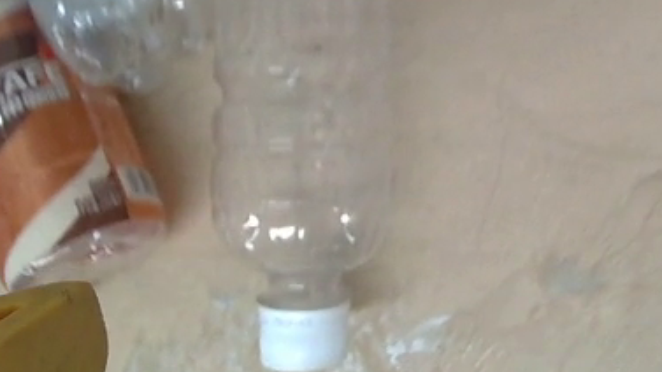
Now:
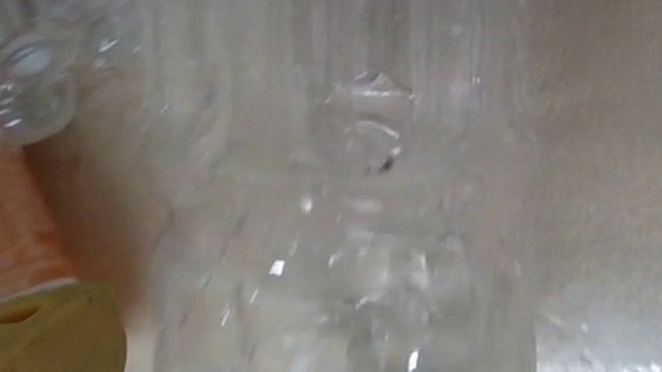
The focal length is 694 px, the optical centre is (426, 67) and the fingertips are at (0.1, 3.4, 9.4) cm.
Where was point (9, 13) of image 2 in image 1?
[147, 16]
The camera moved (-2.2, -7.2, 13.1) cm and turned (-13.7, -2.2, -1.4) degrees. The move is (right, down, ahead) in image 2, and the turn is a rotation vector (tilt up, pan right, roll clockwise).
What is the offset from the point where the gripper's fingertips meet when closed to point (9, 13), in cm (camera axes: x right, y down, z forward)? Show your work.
Same point in image 1: (147, 16)
Lens distortion: small
With the camera's turn undone = (147, 16) rotated by (13.7, 2.2, 1.4) degrees = (168, -162)
Shift in y = -162 - 13 = -175 px
Pixels from centre = -162 - 67 = -229 px
Depth = (focal length × move down - pixels from centre × move ahead) / shift = (694 × (-7.2) - (-229) × 13.1) / (-175) = (-4996.8 - (-2999.9)) / (-175) = -1996.9 / (-175) = 11.4 cm
Right of the camera = (x - centre x) × depth / focal length = (9 - 426) × 11.4 / 694 = -6.8 cm
Down from the camera = (y - centre y) × depth / focal length = (13 - 67) × 11.4 / 694 = -0.9 cm
From the fingertips = (right, down, depth) - fingertips = (-6.8, -0.9, 11.4) - (0.1, 3.4, 9.4) = (-6.9, -4.3, 2.0) cm
Is that point where the fingertips would close? no
